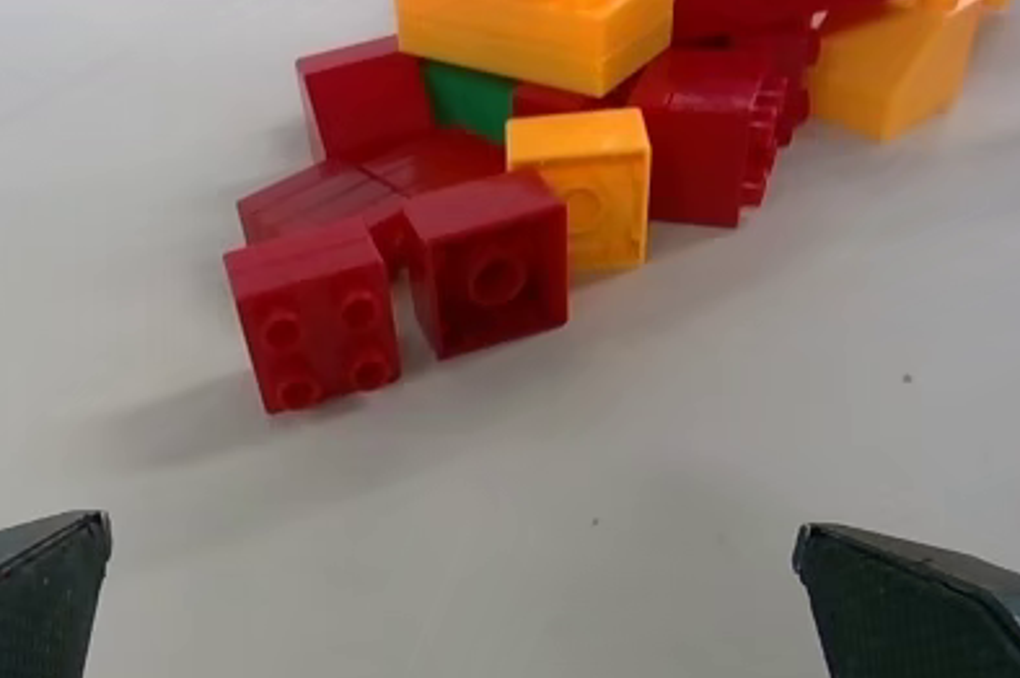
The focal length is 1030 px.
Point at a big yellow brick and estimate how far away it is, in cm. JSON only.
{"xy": [537, 9], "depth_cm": 22.0}
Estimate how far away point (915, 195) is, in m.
0.226
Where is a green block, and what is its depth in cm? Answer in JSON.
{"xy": [467, 99], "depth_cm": 24.6}
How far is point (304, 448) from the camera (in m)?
0.195
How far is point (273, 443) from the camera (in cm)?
19.8
